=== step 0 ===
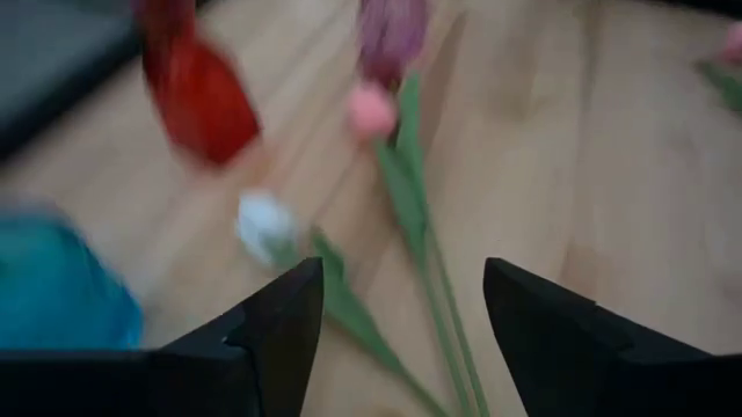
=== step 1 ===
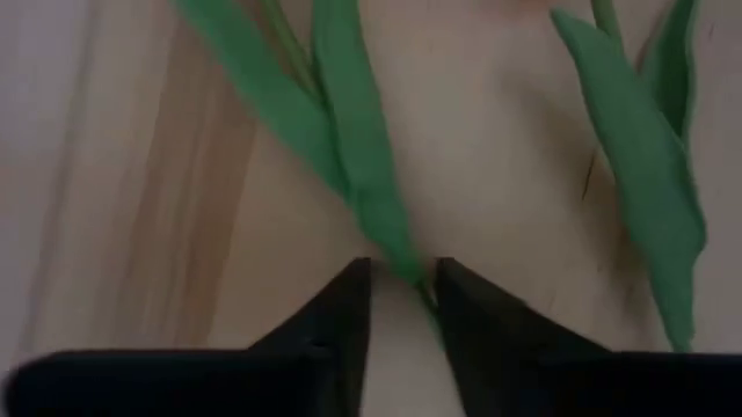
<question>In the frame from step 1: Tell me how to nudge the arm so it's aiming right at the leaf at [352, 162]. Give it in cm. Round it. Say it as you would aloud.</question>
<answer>Two centimetres to the left, three centimetres up.</answer>
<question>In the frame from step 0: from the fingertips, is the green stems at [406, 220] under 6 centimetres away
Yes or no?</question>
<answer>No.</answer>
